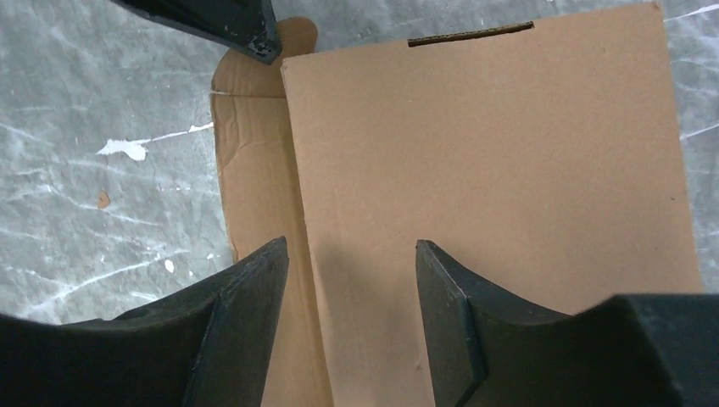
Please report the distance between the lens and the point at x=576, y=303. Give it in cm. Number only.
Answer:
17.2
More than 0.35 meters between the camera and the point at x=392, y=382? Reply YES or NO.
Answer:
NO.
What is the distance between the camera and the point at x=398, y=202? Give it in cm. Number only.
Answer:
17.4
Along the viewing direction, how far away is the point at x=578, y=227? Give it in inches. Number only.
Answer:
6.8
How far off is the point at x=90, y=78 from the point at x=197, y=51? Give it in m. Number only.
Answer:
0.076
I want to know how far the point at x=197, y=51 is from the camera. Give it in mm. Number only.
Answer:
240
